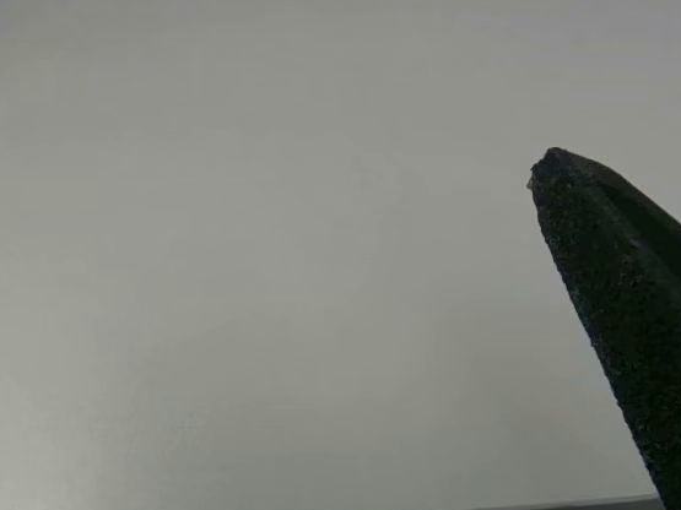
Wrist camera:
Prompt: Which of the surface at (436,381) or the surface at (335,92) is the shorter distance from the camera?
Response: The surface at (436,381)

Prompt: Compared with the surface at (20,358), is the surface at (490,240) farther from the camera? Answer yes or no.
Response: Yes

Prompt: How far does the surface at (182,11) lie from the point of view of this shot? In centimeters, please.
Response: 40.8 cm

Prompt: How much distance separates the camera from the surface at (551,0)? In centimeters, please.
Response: 40.8 cm

